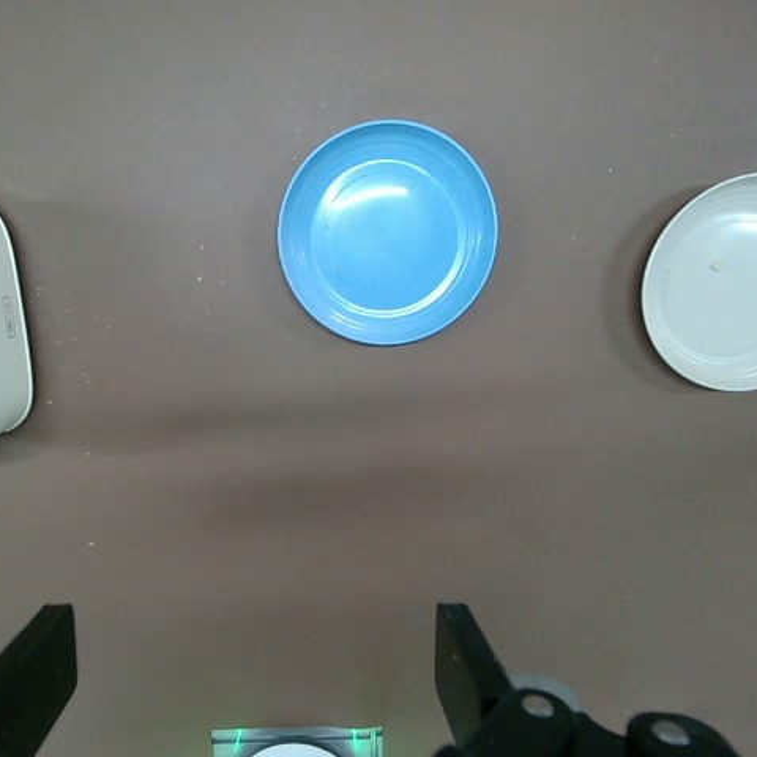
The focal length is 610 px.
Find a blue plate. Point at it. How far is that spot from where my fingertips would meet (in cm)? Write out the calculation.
Where the fingertips would meet: pixel (258, 616), depth: about 16.4 cm
Blue plate: pixel (388, 224), depth: about 56.7 cm
Forward = object depth - fingertip depth = 56.7 - 16.4 = 40.3 cm
Right of the fingertips: about 9.6 cm
Down from the fingertips: about -21.1 cm
Straight-line distance = sqrt(forward^2 + right^2 + down^2) = sqrt(40.3^2 + 9.6^2 + (-21.1)^2) = 46.5 cm
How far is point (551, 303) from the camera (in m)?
0.58
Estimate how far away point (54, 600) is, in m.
0.67
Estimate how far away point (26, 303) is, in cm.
59.6
